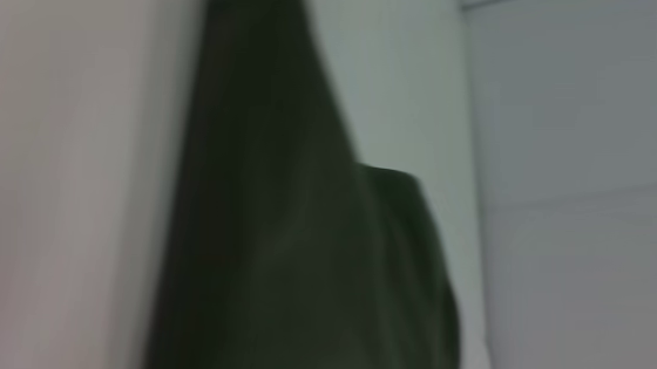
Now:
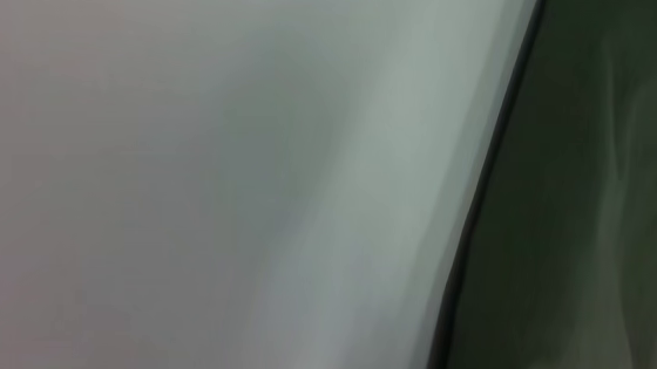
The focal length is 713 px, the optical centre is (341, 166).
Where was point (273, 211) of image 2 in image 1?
out of view
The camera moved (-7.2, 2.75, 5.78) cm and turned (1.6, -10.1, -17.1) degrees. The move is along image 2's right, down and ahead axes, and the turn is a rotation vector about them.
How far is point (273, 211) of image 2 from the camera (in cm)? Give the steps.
Match in image 1: out of view, so can't triangulate
Depth by eye: about 12.2 cm
